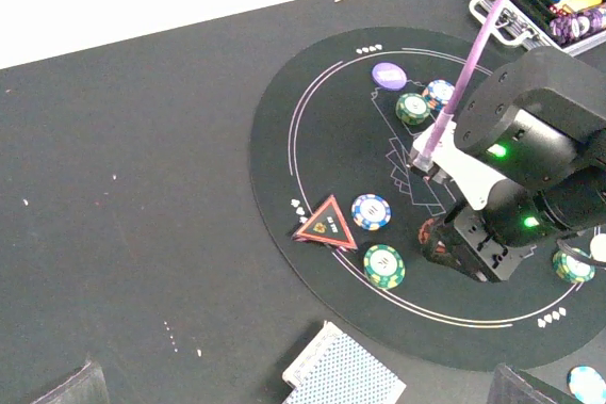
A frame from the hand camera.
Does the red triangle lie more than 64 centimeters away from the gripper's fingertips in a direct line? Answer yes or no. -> No
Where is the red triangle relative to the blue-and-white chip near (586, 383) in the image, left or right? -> Left
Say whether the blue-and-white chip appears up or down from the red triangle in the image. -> Down
